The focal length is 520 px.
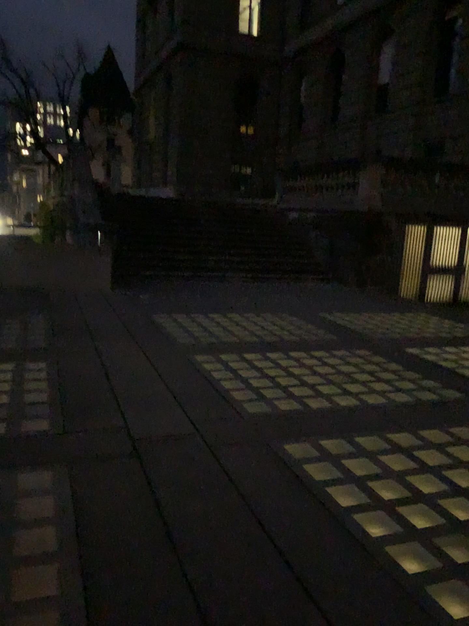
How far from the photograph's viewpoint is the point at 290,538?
236cm

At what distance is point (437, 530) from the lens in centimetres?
248

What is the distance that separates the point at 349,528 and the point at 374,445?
102cm

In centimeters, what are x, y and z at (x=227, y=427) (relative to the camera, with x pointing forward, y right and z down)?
(354, -4, 83)

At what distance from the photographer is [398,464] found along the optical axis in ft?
10.3

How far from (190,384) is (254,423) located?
0.90 m

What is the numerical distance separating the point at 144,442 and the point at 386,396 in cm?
213

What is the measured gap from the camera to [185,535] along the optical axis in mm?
2332

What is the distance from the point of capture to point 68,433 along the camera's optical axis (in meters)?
3.30

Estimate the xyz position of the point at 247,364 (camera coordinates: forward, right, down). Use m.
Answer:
(4.93, 0.13, 0.55)

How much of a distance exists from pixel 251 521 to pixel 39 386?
7.61 feet

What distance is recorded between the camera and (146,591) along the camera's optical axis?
6.49ft

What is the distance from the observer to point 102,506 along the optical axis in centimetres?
251

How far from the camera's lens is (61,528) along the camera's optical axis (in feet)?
7.60

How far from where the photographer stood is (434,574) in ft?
7.19

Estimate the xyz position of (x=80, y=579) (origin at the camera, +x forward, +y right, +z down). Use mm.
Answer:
(2014, -596, 1064)

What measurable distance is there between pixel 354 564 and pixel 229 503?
0.67m
